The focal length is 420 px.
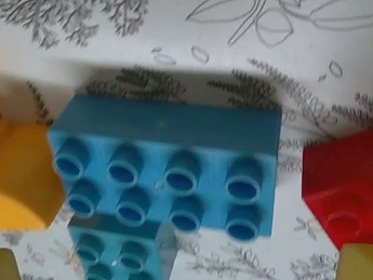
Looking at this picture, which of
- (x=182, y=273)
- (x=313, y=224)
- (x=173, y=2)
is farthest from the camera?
(x=182, y=273)

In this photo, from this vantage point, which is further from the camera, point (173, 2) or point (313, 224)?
point (313, 224)

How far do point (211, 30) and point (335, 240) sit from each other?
6.4 cm

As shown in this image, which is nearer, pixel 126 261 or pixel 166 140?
pixel 166 140

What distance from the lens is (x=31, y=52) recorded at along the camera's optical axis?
12.5 centimetres

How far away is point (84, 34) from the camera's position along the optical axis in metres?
0.12

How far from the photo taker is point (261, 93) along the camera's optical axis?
11.6cm

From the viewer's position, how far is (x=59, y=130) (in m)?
0.12

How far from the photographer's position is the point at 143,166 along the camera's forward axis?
0.380ft

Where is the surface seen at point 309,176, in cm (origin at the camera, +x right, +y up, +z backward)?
(3.3, -1.0, -11.5)

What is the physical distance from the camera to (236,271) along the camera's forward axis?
171 millimetres

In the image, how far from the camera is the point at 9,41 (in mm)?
124

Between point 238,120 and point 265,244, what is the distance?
0.06 m

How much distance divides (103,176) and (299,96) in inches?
2.34

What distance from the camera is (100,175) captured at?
123mm

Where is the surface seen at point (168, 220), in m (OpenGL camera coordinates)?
(-0.005, -0.022, -0.121)

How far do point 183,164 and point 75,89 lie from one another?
0.149 feet

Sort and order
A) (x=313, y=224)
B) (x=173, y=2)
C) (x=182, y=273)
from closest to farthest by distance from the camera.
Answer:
(x=173, y=2), (x=313, y=224), (x=182, y=273)

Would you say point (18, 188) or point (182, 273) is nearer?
point (18, 188)

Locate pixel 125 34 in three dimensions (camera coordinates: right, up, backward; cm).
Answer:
(-1.7, 2.9, -11.3)

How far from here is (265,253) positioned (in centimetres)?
15.9

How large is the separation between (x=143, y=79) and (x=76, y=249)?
6.5 centimetres

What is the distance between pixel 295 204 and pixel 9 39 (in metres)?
0.10
